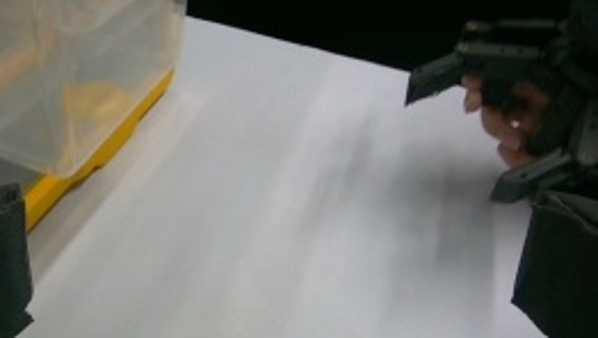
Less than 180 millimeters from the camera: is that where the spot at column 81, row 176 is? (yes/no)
No
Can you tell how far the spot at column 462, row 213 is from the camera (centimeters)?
40.2 centimeters or so.
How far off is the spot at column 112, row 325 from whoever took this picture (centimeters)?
That's 26.8 centimeters.
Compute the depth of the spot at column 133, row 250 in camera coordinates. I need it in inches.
12.2 inches.
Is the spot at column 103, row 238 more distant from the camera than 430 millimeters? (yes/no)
No
